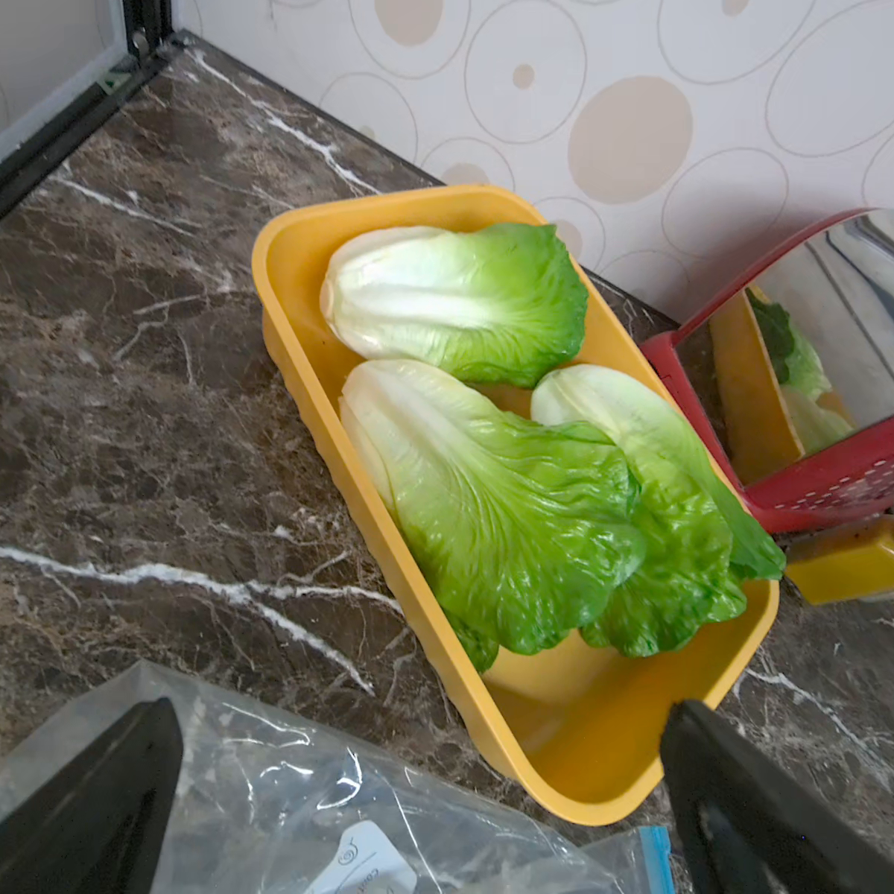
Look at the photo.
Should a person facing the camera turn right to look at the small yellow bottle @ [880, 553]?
no

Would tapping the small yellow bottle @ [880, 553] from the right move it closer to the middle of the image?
yes

